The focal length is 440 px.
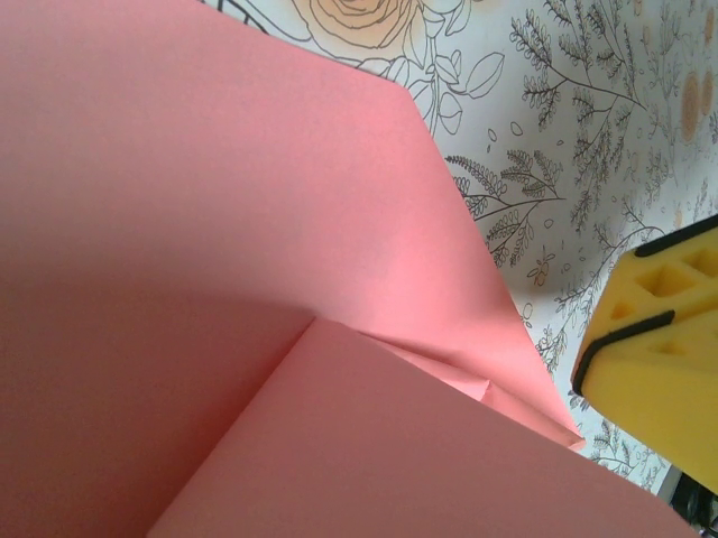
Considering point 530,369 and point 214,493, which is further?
point 530,369

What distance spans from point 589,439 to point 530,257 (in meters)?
0.111

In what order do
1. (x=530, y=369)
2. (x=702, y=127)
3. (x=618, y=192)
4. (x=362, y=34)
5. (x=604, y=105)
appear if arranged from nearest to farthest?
(x=362, y=34) → (x=530, y=369) → (x=604, y=105) → (x=618, y=192) → (x=702, y=127)

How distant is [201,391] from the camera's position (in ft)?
0.228

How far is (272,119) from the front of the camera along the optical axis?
73mm

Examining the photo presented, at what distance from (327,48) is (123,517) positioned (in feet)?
0.277

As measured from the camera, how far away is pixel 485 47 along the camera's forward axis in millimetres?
113

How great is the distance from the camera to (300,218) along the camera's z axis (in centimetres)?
7.9

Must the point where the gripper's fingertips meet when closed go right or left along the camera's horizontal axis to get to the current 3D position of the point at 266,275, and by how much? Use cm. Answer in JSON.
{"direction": "left", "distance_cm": 1.8}

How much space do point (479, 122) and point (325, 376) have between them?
8.1 cm

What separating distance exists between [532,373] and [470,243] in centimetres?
5.7

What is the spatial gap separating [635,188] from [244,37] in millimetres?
200

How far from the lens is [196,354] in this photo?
68mm

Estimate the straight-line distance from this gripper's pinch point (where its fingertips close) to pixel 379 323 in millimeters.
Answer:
23

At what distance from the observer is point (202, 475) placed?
0.065 metres

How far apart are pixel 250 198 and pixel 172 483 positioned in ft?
0.155

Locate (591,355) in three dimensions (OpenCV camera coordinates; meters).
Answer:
(0.051, 0.019, 0.096)

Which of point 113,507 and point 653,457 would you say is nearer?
point 113,507

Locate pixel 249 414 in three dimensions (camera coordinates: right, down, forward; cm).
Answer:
(-1.9, 2.4, 7.1)

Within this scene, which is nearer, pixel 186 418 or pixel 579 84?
pixel 186 418

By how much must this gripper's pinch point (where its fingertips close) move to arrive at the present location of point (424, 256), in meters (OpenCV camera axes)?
(0.013, -0.038, 0.008)

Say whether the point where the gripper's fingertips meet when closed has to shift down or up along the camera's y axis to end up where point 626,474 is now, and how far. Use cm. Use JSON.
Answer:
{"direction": "down", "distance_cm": 8.3}

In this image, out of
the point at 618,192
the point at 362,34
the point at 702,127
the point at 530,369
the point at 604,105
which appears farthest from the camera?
the point at 702,127

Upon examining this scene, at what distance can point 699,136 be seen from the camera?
0.276 metres

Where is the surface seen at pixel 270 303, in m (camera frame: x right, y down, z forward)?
(-0.016, 0.006, 0.077)

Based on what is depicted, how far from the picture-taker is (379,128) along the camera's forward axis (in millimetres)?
89

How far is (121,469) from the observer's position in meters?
0.063
